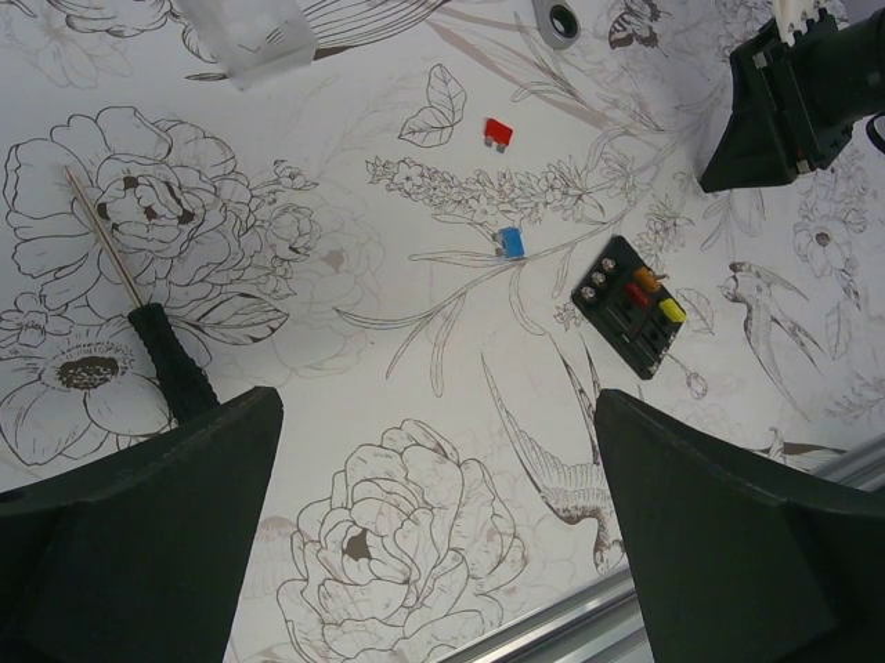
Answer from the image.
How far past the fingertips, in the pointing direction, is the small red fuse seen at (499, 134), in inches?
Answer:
9.9 inches from the fingertips.
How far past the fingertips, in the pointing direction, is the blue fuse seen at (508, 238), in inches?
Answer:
7.5 inches from the fingertips.
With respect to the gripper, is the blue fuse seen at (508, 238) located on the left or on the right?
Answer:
I'd say right.
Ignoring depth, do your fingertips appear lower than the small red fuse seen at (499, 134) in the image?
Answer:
Yes.
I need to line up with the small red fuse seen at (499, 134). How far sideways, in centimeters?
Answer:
4.4 centimeters right.
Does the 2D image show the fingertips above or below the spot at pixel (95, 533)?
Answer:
The fingertips appear above the spot at pixel (95, 533) in the 2D image.
